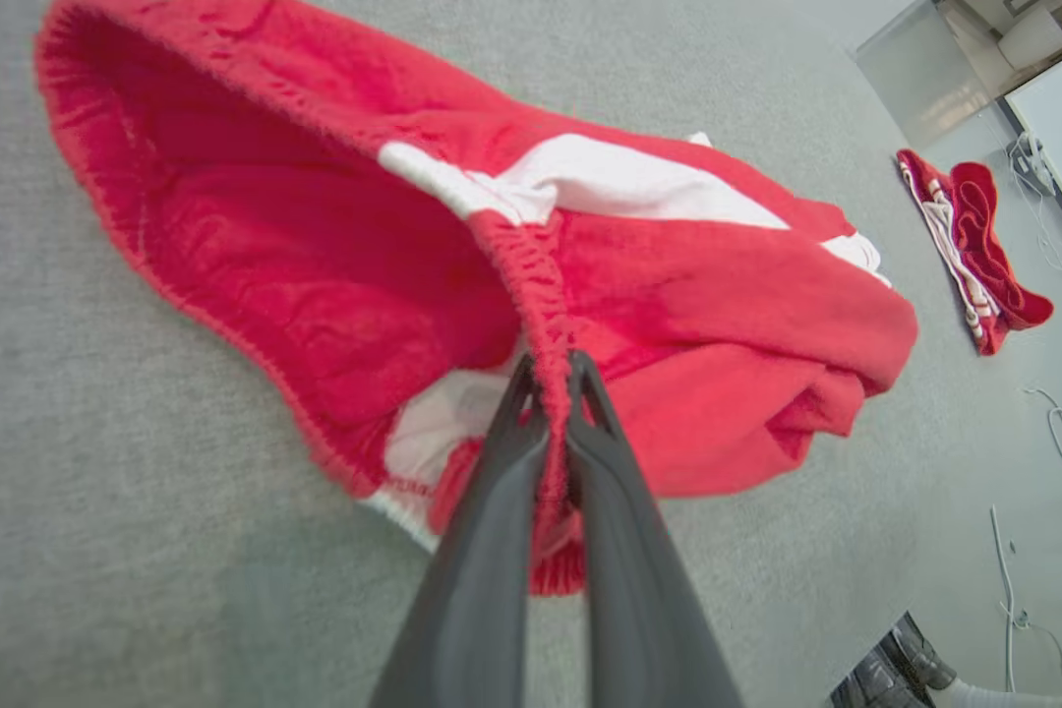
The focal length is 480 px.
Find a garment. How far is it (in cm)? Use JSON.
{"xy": [399, 227], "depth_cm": 12.6}
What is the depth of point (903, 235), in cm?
37.4
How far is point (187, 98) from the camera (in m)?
0.117
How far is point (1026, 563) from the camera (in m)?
1.040
